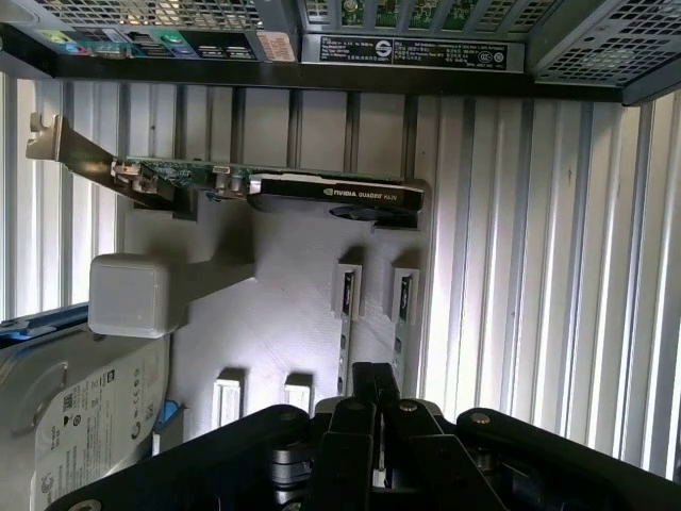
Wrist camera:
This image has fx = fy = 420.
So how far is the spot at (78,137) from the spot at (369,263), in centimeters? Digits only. 17.9
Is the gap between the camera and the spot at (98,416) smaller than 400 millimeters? yes
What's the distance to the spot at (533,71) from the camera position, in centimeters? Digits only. 26.2
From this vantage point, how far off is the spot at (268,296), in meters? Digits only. 0.288
